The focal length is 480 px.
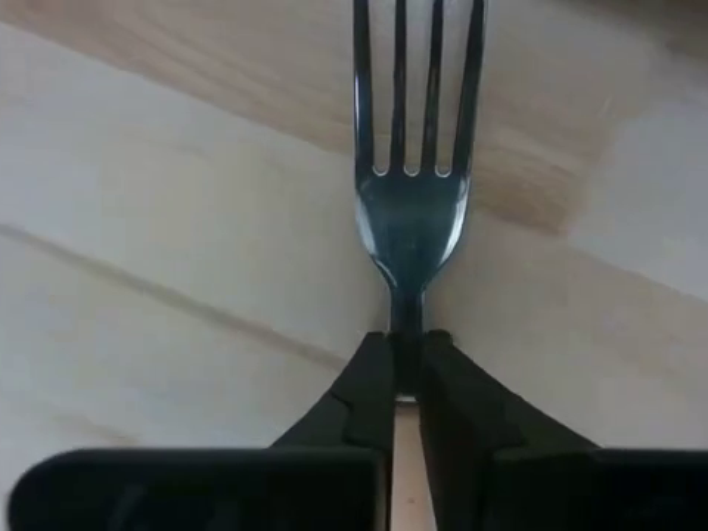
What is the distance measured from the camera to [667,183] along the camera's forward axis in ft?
0.31

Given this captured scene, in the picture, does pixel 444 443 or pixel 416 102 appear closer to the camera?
pixel 444 443

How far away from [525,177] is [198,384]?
0.294 ft

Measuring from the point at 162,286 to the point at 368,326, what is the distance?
1.92 inches

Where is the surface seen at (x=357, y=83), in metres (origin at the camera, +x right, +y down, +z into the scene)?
(0.001, -0.036, 0.096)

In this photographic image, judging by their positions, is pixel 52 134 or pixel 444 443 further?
pixel 52 134

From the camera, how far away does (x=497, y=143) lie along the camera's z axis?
0.10 metres

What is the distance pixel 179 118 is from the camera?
10.2 cm

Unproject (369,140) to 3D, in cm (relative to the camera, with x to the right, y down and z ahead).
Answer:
(0.3, -2.5, 9.8)

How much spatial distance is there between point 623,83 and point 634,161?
1.5 centimetres

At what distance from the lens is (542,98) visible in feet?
0.31

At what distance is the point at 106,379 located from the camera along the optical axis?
0.12 m

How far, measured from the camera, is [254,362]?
0.12 meters

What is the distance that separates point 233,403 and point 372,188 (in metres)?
0.06

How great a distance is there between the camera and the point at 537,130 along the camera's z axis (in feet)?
0.31

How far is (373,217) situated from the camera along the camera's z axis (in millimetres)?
100

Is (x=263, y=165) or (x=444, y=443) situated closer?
(x=444, y=443)

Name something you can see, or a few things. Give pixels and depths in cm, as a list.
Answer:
- orange-handled fork [410, 207]: 9.9 cm
